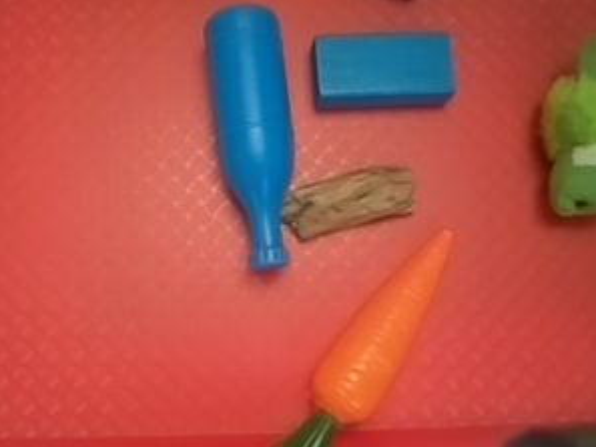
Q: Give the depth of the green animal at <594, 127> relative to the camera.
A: The range from the camera to the green animal at <594, 127> is 29cm.
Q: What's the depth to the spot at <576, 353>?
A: The distance from the camera to the spot at <576, 353> comes out to 30cm.
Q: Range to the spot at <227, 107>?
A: The picture puts the spot at <227, 107> at a depth of 29cm.
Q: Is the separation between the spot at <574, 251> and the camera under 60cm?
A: Yes.
